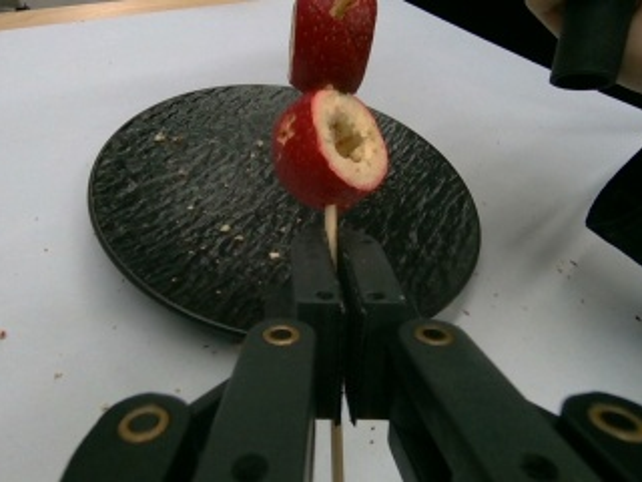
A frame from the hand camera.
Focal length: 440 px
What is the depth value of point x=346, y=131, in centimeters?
9.7 centimeters
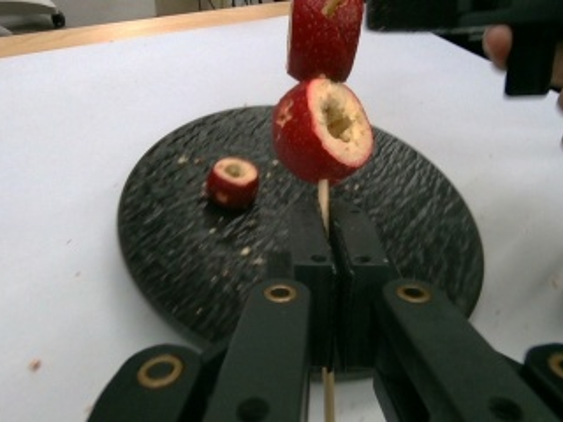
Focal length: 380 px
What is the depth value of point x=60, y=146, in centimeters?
26.6 centimeters
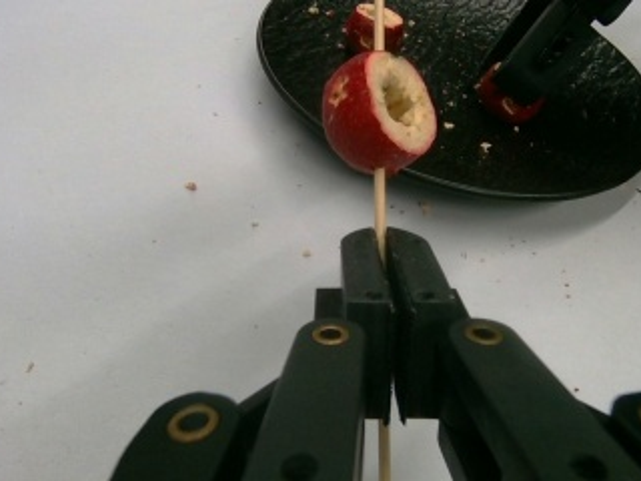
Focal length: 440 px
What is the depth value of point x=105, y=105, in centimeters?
20.5 centimeters
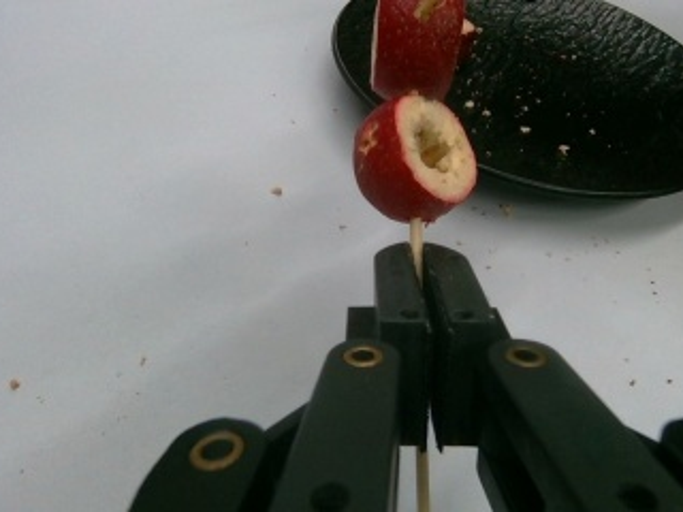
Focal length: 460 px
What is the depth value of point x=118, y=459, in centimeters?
12.8 centimeters
